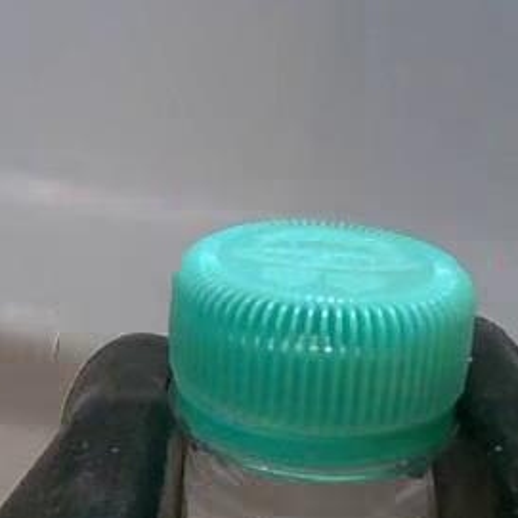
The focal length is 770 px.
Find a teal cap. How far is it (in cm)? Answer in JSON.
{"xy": [320, 341], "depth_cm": 6.7}
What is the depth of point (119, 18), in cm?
20.5
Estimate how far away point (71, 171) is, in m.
0.230
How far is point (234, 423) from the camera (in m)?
0.073
